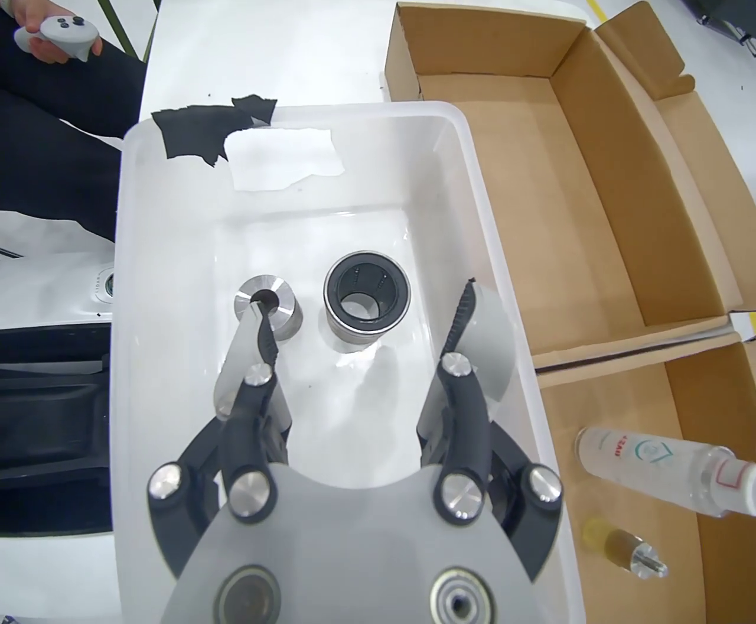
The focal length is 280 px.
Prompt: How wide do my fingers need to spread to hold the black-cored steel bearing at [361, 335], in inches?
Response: 2.1 in, roughly.

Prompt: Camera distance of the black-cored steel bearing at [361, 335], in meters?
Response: I'd estimate 0.170 m.

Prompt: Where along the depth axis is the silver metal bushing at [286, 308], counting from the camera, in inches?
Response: The depth is 7.0 in.

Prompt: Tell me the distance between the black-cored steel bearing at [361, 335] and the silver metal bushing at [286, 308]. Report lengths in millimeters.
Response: The distance is about 50 mm.

